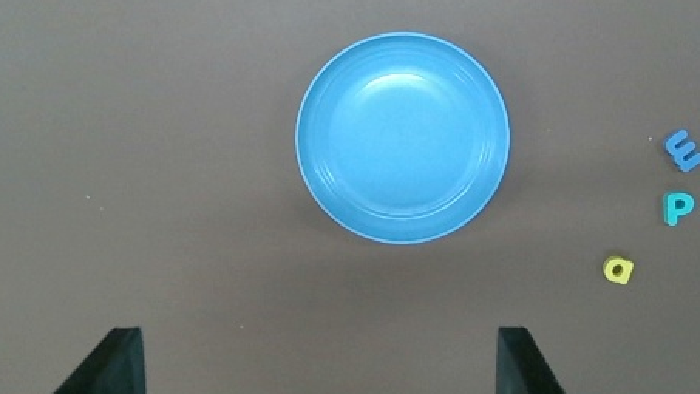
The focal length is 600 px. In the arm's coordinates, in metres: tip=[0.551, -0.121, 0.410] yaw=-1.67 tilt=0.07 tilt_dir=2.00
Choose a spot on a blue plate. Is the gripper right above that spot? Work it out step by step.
Blue plate: pixel (402, 119)
Going straight down, the gripper lands at: (375, 127)
Offset right in the picture ≈ 0.025 m
Offset up in the picture ≈ 0.008 m
Picture right, in the arm's axes = (cos(yaw), sin(yaw)) = (cos(-1.67), sin(-1.67)) = (-0.099, -0.995)
Picture up, in the arm's axes = (-sin(yaw), cos(yaw)) = (0.995, -0.099)
Move = offset right × picture right + offset up × picture up = 0.025 × (-0.099, -0.995) + 0.008 × (0.995, -0.099) = (0.005, -0.026) m
Goal = tip + move = (0.551, -0.121) + (0.005, -0.026) = (0.556, -0.147) m
Length of the move = √(0.005² + (-0.026)²) = 0.026 m
Lined up (within 0.02 m)? 0.026 ≥ 0.02, so no
